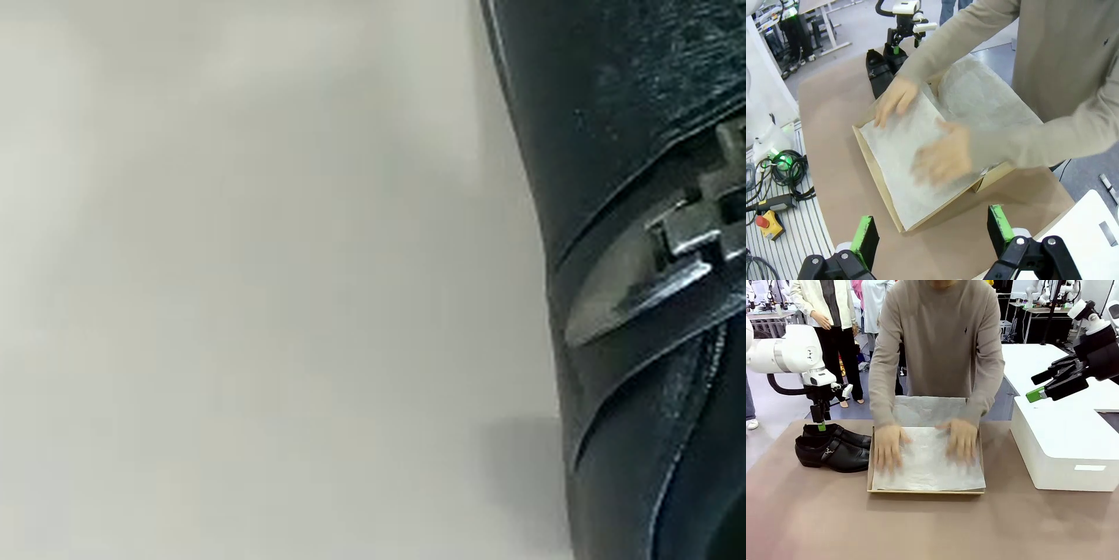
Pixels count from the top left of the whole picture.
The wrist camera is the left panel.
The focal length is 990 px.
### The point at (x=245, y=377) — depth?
200 mm

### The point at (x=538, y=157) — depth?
165 mm

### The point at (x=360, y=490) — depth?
210 mm

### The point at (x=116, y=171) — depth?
185 mm

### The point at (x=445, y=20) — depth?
179 mm

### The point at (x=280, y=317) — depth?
196 mm

